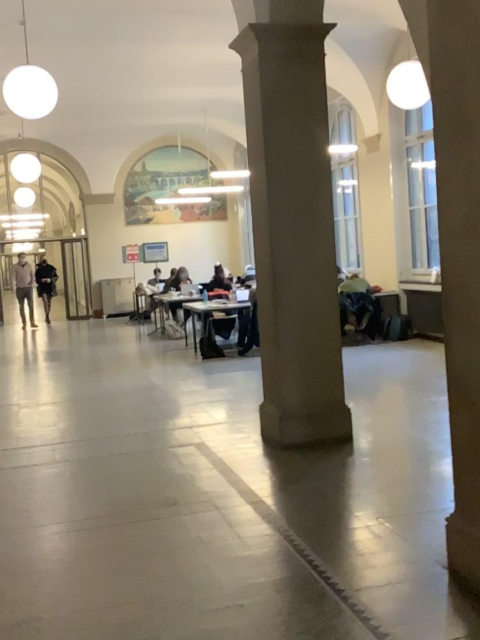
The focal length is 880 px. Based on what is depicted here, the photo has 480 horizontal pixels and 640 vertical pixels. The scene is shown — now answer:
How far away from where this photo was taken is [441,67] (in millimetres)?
3865

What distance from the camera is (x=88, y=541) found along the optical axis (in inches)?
192

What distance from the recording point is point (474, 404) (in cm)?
393

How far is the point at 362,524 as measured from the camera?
15.9 feet

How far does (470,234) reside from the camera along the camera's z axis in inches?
151

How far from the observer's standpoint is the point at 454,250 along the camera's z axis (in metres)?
4.03

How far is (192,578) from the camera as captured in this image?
429 centimetres

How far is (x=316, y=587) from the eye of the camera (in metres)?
4.09
